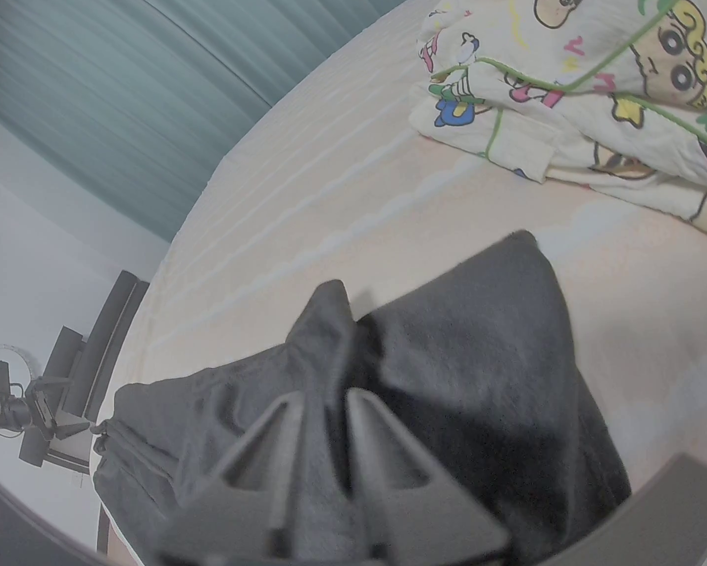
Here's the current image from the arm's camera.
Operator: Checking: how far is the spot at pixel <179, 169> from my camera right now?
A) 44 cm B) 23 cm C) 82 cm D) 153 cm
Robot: D
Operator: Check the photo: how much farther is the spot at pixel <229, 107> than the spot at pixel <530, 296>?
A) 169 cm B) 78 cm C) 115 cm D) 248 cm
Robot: C
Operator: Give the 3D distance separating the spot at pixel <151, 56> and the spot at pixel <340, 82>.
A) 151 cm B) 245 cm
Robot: A
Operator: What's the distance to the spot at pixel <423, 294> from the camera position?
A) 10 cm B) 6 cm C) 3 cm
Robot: A
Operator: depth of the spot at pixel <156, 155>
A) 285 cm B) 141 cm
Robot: B
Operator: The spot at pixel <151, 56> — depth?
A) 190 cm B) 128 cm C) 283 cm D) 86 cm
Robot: D
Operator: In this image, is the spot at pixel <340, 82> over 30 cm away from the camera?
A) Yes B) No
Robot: A
